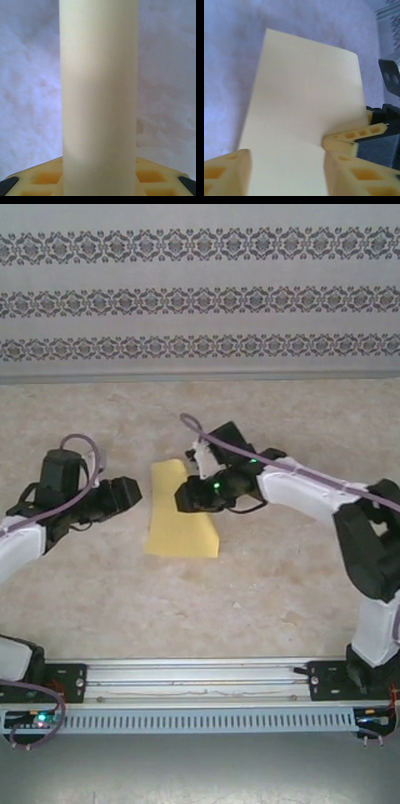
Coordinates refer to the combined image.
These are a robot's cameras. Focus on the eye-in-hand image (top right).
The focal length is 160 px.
Which way should the end effector shift to line up with the sheet located at (301,102), left or right?
Answer: For the sheet located at (301,102), it's right.
Would the hand remain short of the sheet located at (301,102) following a 20 cm forward move along its axis?
Answer: No.
